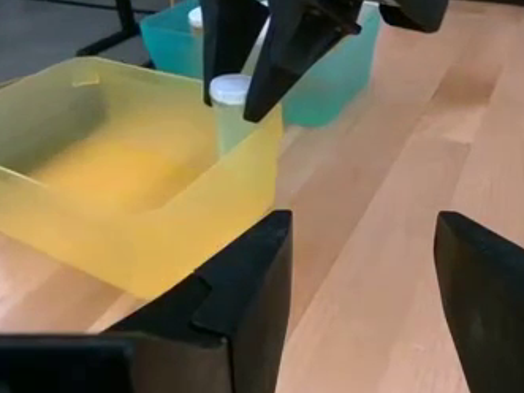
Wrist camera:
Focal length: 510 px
Decreasing the gripper's distance from the yellow bin @ (94, 186) requires a lateral move to the left.
Carrying the teal bin @ (336, 76) to the yellow bin @ (94, 186) means a horizontal move to the left in the frame.
Considering only the image's vertical axis, the way the teal bin @ (336, 76) lies from the yellow bin @ (94, 186) is up.
